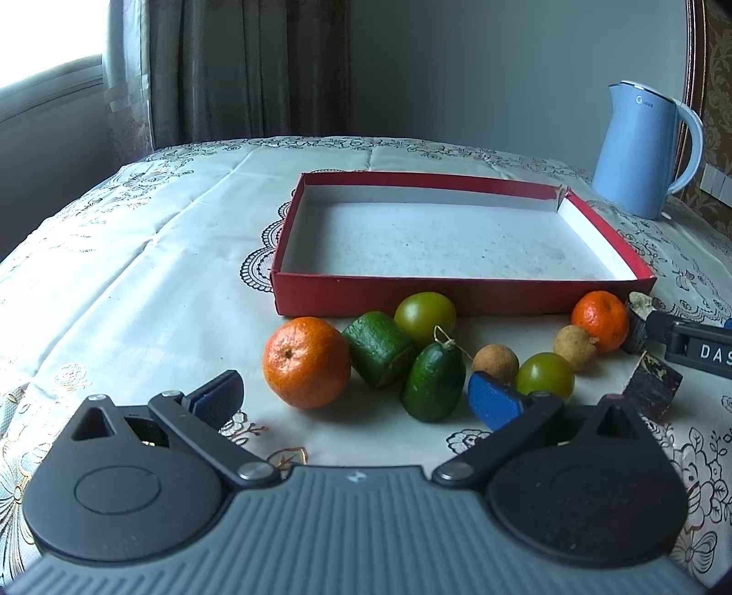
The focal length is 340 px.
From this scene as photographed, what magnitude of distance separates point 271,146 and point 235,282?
0.419m

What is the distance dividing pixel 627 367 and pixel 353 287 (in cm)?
20.0

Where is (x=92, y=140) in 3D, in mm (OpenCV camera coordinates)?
(-656, -372, 591)

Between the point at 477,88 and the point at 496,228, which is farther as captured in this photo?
the point at 477,88

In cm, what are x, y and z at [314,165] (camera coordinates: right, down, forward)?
(-6.2, -17.9, 46.5)

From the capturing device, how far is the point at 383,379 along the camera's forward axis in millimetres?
164

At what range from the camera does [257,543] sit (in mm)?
41

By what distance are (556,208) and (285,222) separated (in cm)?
32.4

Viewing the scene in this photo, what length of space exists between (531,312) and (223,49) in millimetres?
892

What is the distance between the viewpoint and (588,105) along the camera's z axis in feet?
2.590

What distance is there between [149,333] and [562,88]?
1.222 meters

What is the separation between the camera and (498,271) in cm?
26.3

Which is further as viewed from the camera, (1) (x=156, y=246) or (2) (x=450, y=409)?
(1) (x=156, y=246)

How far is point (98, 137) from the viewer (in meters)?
0.603

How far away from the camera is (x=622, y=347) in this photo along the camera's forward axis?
192mm

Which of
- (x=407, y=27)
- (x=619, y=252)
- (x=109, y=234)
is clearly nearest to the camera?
(x=619, y=252)

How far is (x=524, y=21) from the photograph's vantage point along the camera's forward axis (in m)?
0.748

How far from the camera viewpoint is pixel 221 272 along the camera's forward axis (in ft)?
0.831

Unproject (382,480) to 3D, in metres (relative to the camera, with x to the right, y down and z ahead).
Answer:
(0.005, 0.037, 0.059)

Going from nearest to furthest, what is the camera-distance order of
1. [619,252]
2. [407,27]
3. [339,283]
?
[339,283] → [619,252] → [407,27]

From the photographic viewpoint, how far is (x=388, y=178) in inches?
13.59

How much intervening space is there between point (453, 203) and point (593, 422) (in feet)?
1.051

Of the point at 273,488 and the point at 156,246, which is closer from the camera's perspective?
the point at 273,488
